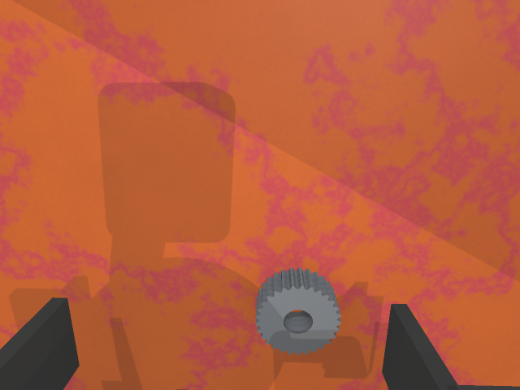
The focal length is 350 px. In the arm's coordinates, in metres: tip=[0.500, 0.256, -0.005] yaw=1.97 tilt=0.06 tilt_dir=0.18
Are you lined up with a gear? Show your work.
Gear: pixel (301, 323)
Where the gripper would land: (236, 288)
Gap right in the picture ≈ 0.022 m
Gap up in the picture ≈ -0.008 m
Picture right, in the arm's axes = (cos(yaw), sin(yaw)) = (cos(1.97), sin(1.97)) = (-0.389, 0.921)
Picture up, in the arm's axes = (-sin(yaw), cos(yaw)) = (-0.921, -0.389)
Move = gap right * picture right + gap up * picture up = 0.022 * (-0.389, 0.921) + (-0.008) * (-0.921, -0.389) = (-0.001, 0.023) m
Target = tip + move = (0.500, 0.256) + (-0.001, 0.023) = (0.499, 0.279) m
Length of the move = sqrt((-0.001)^2 + 0.023^2) = 0.023 m
Lined up (within 0.02 m)? 0.023 >= 0.02, so no
